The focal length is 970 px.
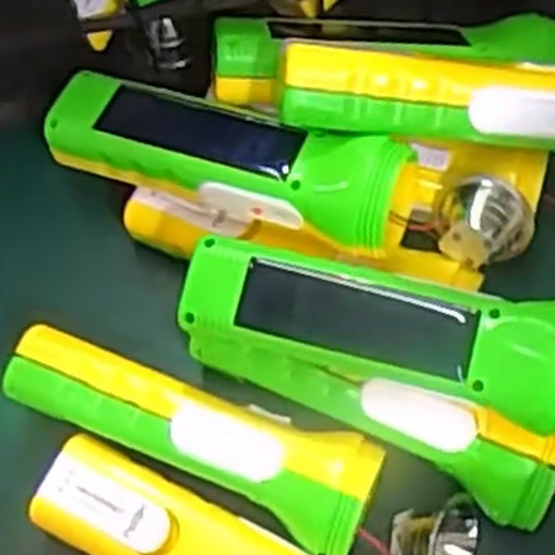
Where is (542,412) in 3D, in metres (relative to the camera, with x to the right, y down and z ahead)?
(0.101, 0.051, 0.368)

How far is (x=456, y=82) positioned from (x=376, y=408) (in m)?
0.140

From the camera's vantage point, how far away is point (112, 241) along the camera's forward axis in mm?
488

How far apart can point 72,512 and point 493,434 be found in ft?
0.574

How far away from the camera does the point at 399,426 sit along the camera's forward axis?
401 millimetres

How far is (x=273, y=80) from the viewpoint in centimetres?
43.2

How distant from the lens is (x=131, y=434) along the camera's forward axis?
410mm

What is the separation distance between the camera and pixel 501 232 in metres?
0.409

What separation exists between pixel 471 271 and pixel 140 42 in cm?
20.2

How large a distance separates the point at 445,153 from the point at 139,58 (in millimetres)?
166

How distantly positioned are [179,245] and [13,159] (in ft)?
0.365

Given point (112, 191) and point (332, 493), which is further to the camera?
point (112, 191)

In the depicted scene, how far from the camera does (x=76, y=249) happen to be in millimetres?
490

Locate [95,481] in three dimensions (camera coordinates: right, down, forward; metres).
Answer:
(-0.075, 0.084, 0.410)

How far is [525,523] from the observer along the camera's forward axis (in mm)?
397

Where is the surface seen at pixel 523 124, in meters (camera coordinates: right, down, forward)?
(0.104, -0.064, 0.401)

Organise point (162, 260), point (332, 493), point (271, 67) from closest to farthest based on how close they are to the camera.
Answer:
point (332, 493), point (271, 67), point (162, 260)

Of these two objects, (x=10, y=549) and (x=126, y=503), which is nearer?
(x=126, y=503)

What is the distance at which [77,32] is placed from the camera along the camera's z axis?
1.433 ft

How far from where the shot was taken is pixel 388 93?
0.399 m

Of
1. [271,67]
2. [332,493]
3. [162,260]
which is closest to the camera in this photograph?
[332,493]

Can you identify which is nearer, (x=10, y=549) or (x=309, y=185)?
(x=309, y=185)

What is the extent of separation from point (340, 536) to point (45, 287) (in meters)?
0.195
